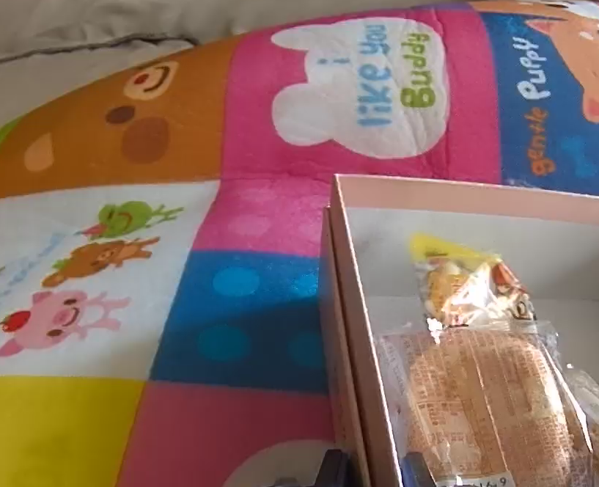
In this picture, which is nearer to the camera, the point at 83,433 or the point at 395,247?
the point at 83,433

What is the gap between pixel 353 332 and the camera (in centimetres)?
15.2

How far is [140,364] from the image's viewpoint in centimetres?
22.6

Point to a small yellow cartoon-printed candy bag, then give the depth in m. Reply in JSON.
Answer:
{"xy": [471, 282], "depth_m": 0.220}

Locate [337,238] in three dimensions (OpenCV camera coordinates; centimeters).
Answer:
(1.3, -0.2, 19.0)

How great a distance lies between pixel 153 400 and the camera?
0.210m

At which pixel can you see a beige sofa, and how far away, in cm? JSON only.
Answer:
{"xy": [91, 9], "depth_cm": 96.4}

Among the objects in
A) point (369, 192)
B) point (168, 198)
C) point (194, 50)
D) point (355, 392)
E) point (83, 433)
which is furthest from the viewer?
point (194, 50)

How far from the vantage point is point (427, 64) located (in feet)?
1.294

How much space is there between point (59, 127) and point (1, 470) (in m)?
0.294

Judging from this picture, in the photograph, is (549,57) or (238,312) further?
(549,57)

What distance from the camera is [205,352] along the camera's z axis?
0.768 feet

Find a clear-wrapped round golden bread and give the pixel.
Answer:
(478, 406)

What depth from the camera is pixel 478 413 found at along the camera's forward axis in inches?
6.47

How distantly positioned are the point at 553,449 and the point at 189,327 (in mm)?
164

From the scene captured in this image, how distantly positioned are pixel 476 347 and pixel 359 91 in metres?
0.254

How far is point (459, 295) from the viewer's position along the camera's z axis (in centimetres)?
21.5

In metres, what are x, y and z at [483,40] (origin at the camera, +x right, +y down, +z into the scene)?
(0.141, -0.167, 0.404)

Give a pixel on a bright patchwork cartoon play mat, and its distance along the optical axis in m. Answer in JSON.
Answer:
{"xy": [75, 260], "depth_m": 0.313}

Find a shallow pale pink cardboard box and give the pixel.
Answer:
(361, 317)

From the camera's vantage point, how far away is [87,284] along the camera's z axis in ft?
0.919

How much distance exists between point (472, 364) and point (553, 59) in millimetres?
323
